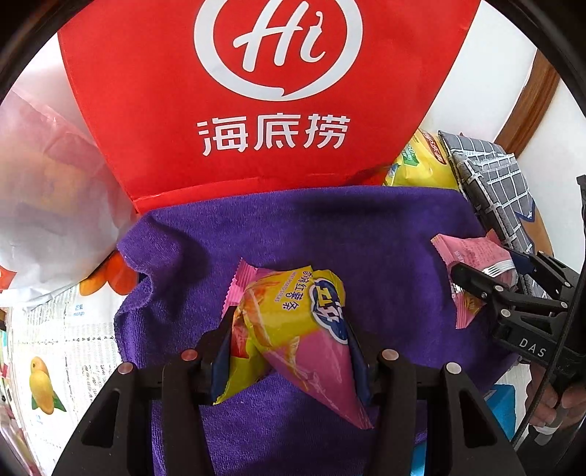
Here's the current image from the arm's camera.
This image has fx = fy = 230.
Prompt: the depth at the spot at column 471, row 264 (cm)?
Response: roughly 13.3 cm

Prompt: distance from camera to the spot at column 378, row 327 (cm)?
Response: roughly 16.1 cm

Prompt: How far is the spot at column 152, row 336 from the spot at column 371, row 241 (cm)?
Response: roughly 18.8 cm

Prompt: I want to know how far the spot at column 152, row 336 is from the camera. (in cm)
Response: roughly 11.6 cm

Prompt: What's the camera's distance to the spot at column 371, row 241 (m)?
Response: roughly 0.193 m

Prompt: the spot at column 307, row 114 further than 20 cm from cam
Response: nope

